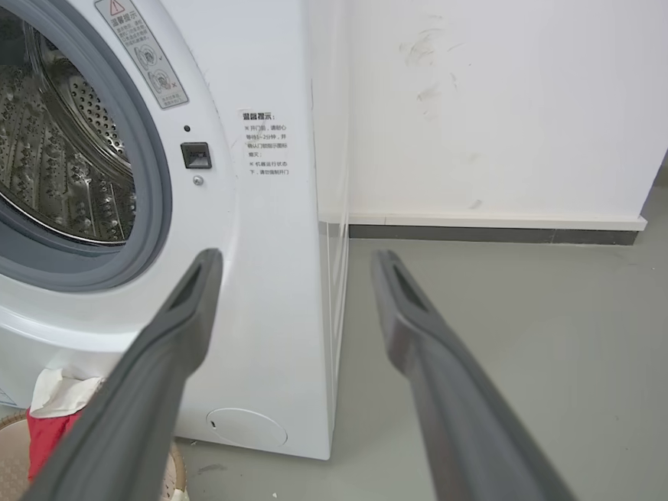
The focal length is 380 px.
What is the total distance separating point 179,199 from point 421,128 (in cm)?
66.8

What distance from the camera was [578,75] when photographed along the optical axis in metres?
0.770

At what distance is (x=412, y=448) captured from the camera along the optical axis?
0.595 meters

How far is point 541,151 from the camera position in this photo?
0.862 meters

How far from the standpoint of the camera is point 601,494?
1.779ft

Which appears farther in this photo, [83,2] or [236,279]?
[236,279]

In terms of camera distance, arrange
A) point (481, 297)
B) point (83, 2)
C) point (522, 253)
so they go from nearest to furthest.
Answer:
1. point (83, 2)
2. point (481, 297)
3. point (522, 253)

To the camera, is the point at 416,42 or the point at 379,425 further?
the point at 416,42

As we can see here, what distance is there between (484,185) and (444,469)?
0.932 metres

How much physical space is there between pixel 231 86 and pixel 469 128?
2.362 feet

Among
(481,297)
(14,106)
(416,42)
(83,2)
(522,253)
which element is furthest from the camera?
(522,253)

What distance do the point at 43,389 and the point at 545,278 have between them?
966 mm

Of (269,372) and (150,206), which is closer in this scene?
(150,206)

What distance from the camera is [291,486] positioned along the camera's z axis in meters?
0.551

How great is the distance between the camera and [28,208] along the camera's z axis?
488mm

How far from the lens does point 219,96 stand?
249mm

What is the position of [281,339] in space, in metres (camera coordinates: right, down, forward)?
(-0.057, 0.094, 0.397)

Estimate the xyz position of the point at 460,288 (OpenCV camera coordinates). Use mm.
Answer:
(276, 83, 878)

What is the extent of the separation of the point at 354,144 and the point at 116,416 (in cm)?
88.5

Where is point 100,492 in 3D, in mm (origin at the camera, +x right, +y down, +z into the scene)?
(-33, 35, 50)

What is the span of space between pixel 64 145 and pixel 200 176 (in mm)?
524

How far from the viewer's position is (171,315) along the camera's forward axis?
0.082 metres

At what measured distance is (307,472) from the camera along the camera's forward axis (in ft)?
1.861
